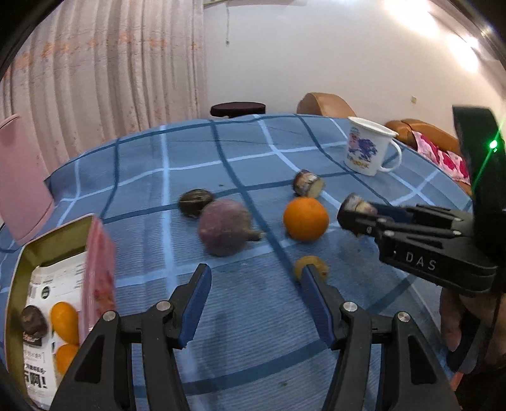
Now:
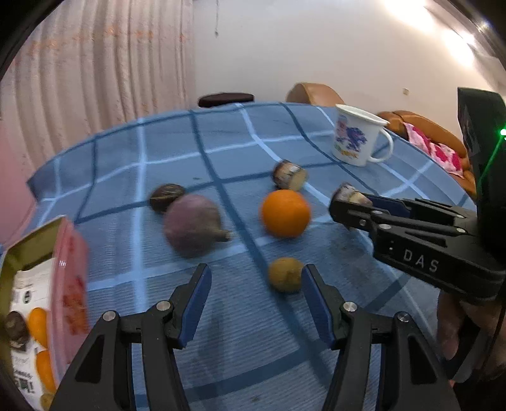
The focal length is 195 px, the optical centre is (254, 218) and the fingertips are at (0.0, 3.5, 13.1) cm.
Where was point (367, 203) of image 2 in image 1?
[372, 212]
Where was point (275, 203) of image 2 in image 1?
[296, 209]
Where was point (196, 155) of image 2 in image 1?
[218, 163]
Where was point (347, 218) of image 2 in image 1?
[355, 225]
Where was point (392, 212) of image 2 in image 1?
[396, 219]
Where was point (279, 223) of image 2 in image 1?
[300, 227]
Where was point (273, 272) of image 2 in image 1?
[297, 270]
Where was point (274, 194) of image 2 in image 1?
[295, 201]
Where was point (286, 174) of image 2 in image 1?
[306, 183]
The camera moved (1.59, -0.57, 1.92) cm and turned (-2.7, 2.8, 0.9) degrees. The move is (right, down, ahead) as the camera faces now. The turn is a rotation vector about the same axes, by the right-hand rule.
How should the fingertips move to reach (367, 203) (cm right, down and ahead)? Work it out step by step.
Same point in image 1: (372, 212)
Lens distortion: too large to triangulate
Depth by eye ≈ 14.5 cm
Right of the camera ≈ 9.5 cm
Down from the camera ≈ -1.2 cm
Offset = (right, down, depth) − fingertips = (9.5, -1.2, 14.5) − (0.0, 3.5, 13.1) = (9.5, -4.7, 1.4) cm
Is that point where the fingertips would close? no
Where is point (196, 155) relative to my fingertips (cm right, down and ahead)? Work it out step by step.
Same point in image 1: (218, 163)
Lens distortion: too large to triangulate
Depth by eye ≈ 30.2 cm
Right of the camera ≈ -9.7 cm
Down from the camera ≈ -10.4 cm
Offset = (right, down, depth) − fingertips = (-9.7, -10.4, 30.2) − (0.0, 3.5, 13.1) = (-9.7, -13.9, 17.1) cm
Is that point where the fingertips would close? no
